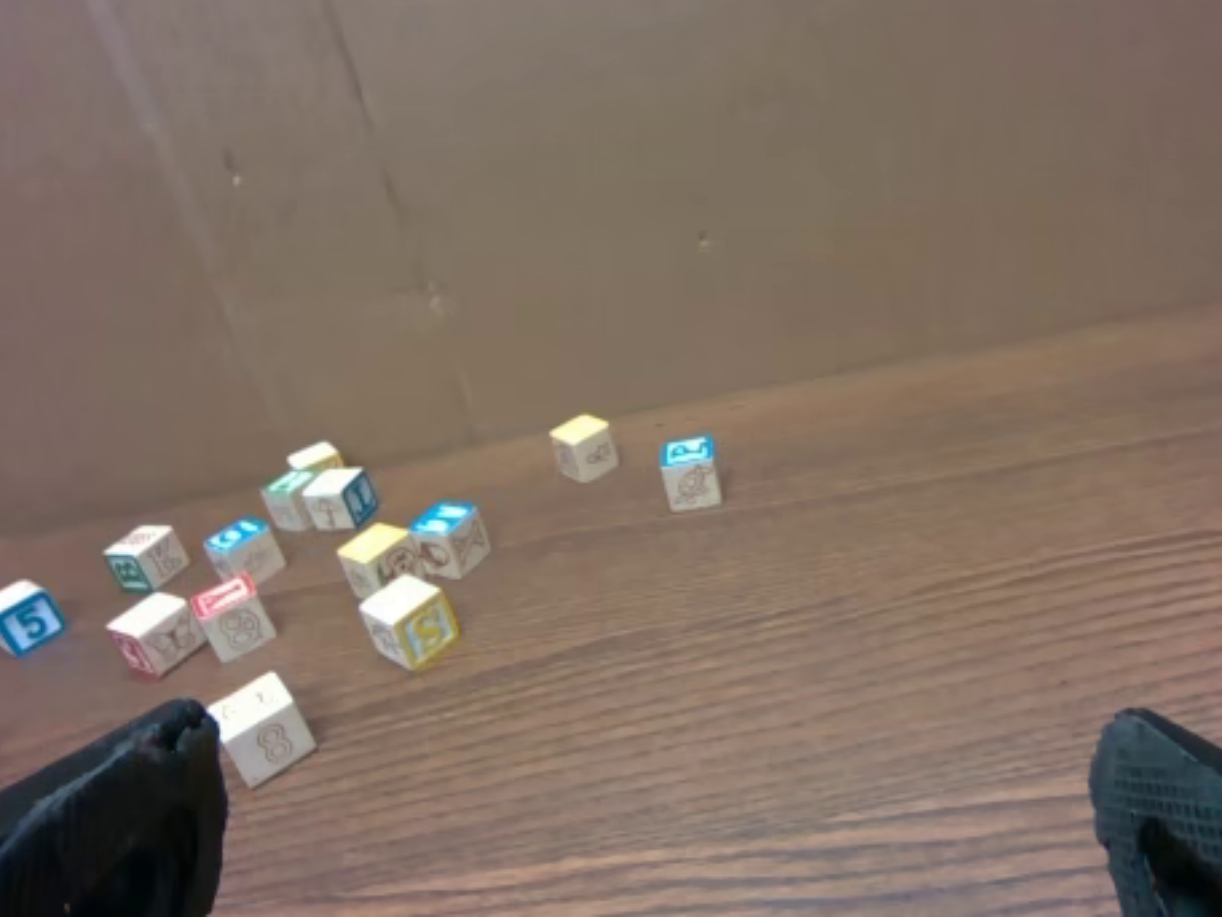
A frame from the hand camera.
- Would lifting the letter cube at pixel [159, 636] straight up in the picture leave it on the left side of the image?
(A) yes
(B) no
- A
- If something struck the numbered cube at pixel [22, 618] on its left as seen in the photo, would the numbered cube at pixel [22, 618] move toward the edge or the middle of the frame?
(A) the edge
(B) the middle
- B
